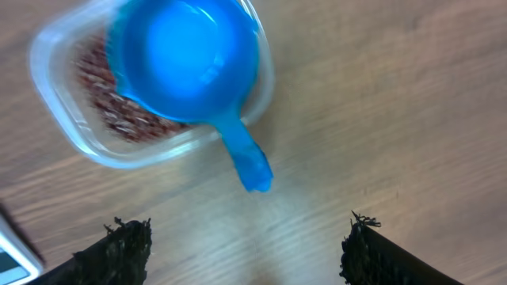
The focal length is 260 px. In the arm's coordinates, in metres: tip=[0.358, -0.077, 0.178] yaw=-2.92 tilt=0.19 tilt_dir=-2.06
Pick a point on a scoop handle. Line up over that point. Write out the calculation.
Scoop handle: pixel (247, 154)
Spot straight below the gripper: (234, 144)
Gap right in the image ≈ 0.010 m
Gap up in the image ≈ -0.008 m
Image right, in the arm's axes = (cos(yaw), sin(yaw)) = (cos(-2.92), sin(-2.92)) = (-0.976, -0.220)
Image up, in the arm's axes = (-sin(yaw), cos(yaw)) = (0.220, -0.976)
Move = gap right * image right + gap up * image up = 0.010 * (-0.976, -0.220) + (-0.008) * (0.220, -0.976) = (-0.012, 0.006) m
Goal = tip + move = (0.358, -0.077) + (-0.012, 0.006) = (0.346, -0.071) m
Length of the move = sqrt((-0.012)^2 + 0.006^2) = 0.013 m
Lined up to begin with (within 0.02 m)? 0.013 < 0.02, so yes
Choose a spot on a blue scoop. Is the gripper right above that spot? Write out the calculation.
Blue scoop: pixel (184, 44)
Spot straight below the gripper: (234, 144)
Gap right in the image ≈ -0.037 m
Gap up in the image ≈ 0.076 m
Image right, in the arm's axes = (cos(yaw), sin(yaw)) = (cos(-2.92), sin(-2.92)) = (-0.976, -0.220)
Image up, in the arm's axes = (-sin(yaw), cos(yaw)) = (0.220, -0.976)
Move = gap right * image right + gap up * image up = -0.037 * (-0.976, -0.220) + 0.076 * (0.220, -0.976) = (0.053, -0.066) m
Goal = tip + move = (0.358, -0.077) + (0.053, -0.066) = (0.411, -0.143) m
Length of the move = sqrt(0.053^2 + (-0.066)^2) = 0.085 m
Lined up (within 0.02 m)? 0.085 >= 0.02, so no
